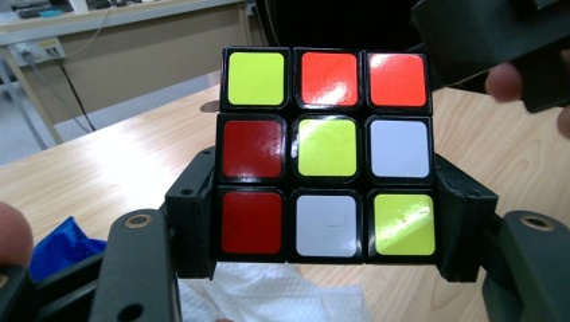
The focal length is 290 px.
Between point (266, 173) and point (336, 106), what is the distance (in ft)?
0.087

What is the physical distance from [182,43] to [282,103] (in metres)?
1.714

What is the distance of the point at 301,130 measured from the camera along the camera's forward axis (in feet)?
0.261

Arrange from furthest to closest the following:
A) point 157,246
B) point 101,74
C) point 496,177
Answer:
point 101,74 > point 496,177 > point 157,246

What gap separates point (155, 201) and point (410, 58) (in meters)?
0.266

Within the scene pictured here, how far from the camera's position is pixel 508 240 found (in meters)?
0.064

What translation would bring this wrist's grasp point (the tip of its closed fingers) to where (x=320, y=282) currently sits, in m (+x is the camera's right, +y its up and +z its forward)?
(0.014, -0.080, 0.085)

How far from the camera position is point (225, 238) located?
3.16 inches

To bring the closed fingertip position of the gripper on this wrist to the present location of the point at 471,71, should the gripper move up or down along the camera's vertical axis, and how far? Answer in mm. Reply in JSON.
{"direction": "up", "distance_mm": 24}

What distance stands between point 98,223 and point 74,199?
6.0 centimetres

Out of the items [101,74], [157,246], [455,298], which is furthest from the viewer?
[101,74]

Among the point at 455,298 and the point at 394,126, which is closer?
the point at 394,126

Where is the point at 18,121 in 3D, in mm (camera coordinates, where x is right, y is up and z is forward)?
(-1584, 237, 1720)

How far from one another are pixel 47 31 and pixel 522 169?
1571 millimetres

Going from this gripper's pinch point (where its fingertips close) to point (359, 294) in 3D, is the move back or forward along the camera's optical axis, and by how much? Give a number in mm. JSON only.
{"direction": "forward", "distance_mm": 75}

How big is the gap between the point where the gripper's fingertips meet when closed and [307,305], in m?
0.103

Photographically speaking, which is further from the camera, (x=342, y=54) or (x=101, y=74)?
(x=101, y=74)

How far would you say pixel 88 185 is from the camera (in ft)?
1.035

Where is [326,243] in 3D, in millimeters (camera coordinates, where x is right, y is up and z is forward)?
(11, -22, 78)

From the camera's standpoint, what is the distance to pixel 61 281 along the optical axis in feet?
0.209

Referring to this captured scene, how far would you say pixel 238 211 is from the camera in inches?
3.16

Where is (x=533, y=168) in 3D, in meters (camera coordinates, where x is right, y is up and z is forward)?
(0.233, -0.007, 0.271)

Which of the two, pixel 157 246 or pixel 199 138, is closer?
pixel 157 246

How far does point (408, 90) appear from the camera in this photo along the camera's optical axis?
0.262 ft

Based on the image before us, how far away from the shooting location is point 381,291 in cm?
18.7

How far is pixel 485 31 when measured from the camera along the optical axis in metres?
0.069
